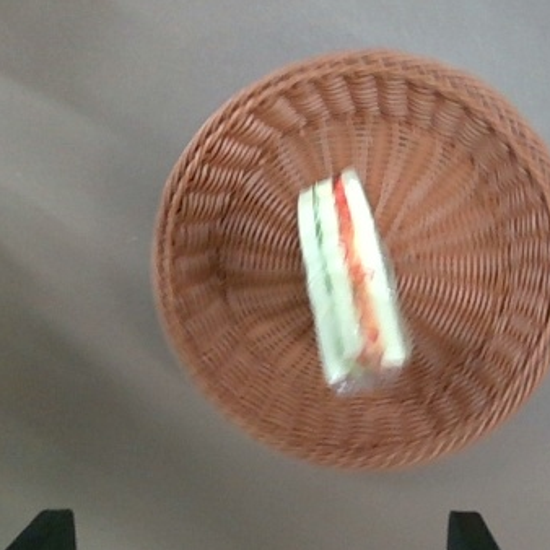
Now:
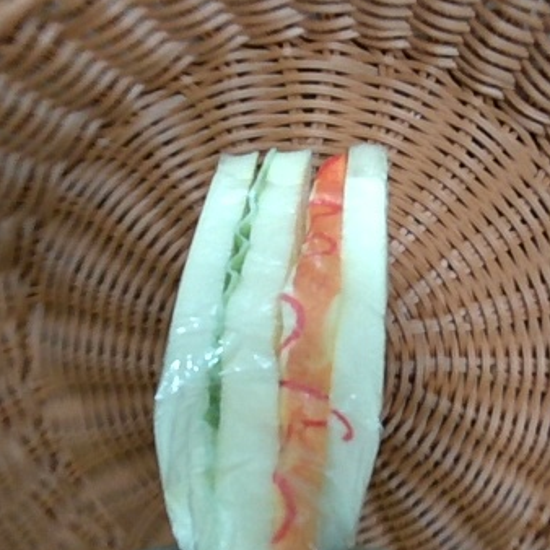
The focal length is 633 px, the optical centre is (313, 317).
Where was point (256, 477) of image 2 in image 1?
[349, 306]
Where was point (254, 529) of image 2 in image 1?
[354, 321]
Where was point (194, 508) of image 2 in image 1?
[332, 322]
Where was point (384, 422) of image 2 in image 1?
[407, 285]
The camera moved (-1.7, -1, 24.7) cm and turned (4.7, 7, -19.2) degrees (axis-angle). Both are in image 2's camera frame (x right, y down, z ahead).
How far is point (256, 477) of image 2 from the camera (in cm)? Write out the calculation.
Match in image 1: (349, 306)
Lens distortion: small
With the camera's turn undone = (349, 306) rotated by (-4.7, -7, 19.2) degrees = (266, 357)
Shift in y = 357 - 477 = -120 px
Pixels from centre = 357 - 317 = 40 px
Depth = (focal length * move down - pixels from centre * move ahead) / shift = (633 * (-1) - 40 * 24.7) / (-120) = (-633 - 988) / (-120) = -1621 / (-120) = 13.5 cm
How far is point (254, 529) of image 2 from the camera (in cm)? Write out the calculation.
Match in image 1: (354, 321)
Lens distortion: small
With the camera's turn undone = (354, 321) rotated by (-4.7, -7, 19.2) degrees = (266, 373)
Shift in y = 373 - 529 = -156 px
Pixels from centre = 373 - 317 = 56 px
Depth = (focal length * move down - pixels from centre * move ahead) / shift = (633 * (-1) - 56 * 24.7) / (-156) = (-633 - 1383.2) / (-156) = -2016.2 / (-156) = 12.9 cm
